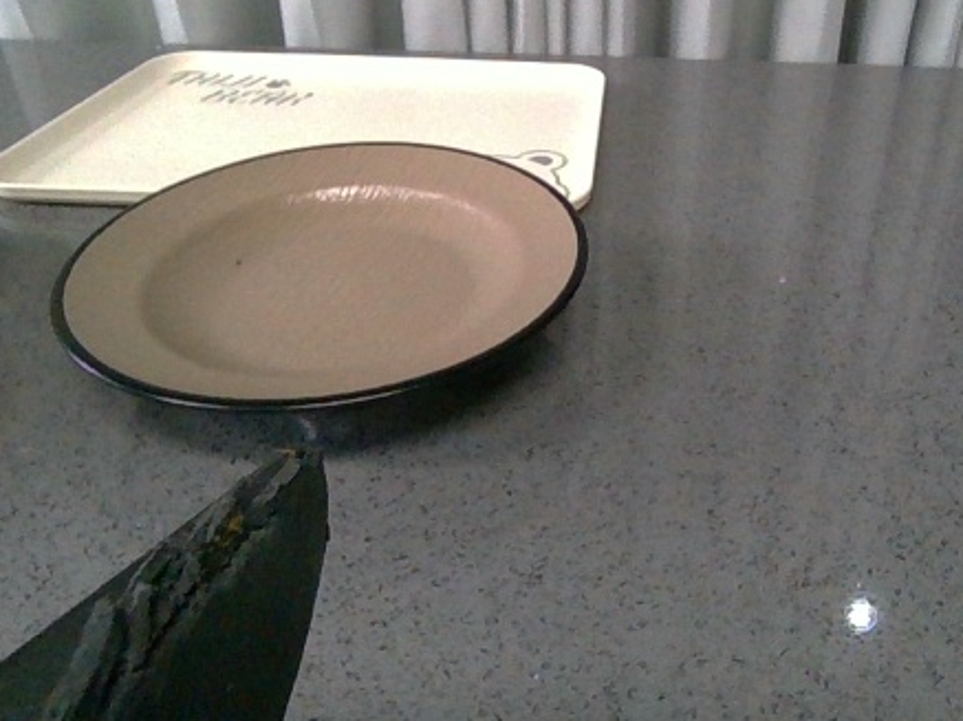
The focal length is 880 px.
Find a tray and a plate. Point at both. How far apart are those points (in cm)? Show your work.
Tray: at (192, 111), depth ≈ 66.3 cm
Plate: at (344, 274), depth ≈ 42.2 cm
Gap across the image ≈ 22.2 cm
Depth gap = 66.3 − 42.2 = 24.1 cm
Straight-line distance = √(gap across the image² + depth gap²) = √(22.2² + 24.1²) = 32.8 cm
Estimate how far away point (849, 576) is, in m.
0.298
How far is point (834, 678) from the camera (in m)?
0.264
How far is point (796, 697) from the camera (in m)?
0.258
